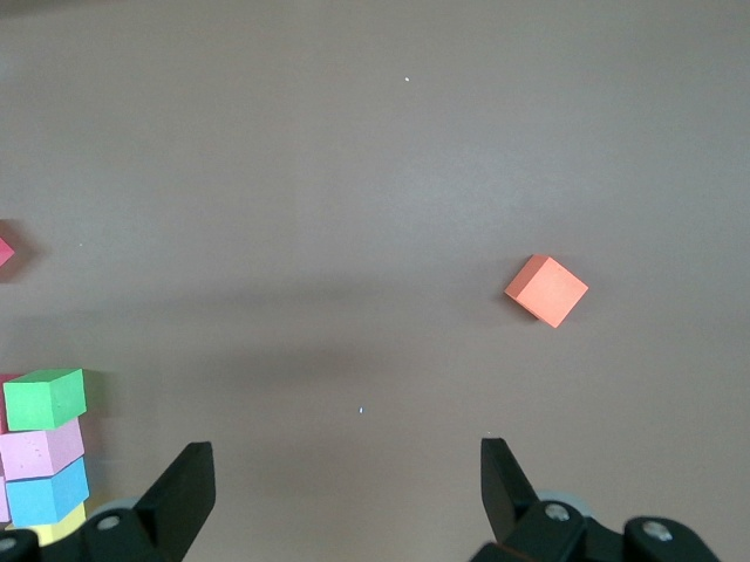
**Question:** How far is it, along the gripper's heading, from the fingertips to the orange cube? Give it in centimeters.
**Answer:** 36.5

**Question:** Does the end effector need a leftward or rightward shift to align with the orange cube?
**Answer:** right

